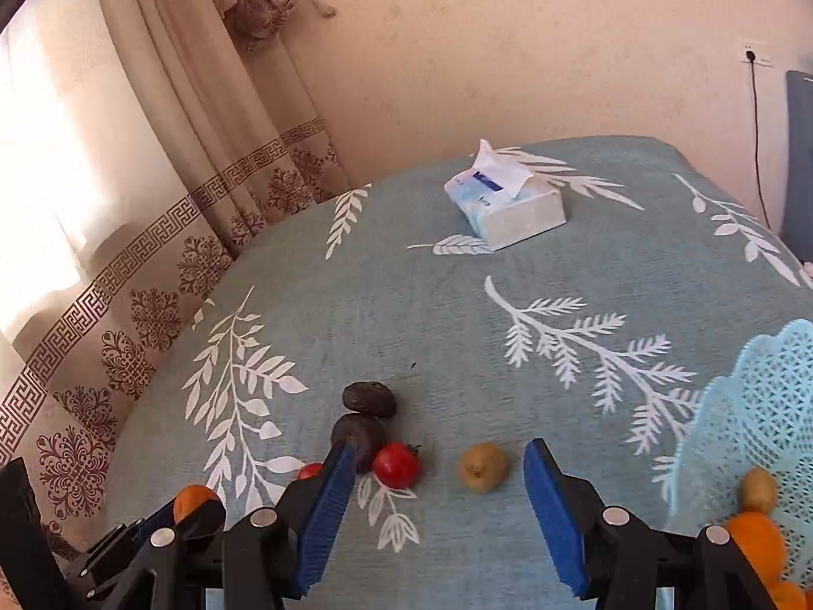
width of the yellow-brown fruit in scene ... 1.2 in
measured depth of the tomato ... 8.4 in
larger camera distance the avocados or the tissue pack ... the tissue pack
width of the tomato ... 1.2 in
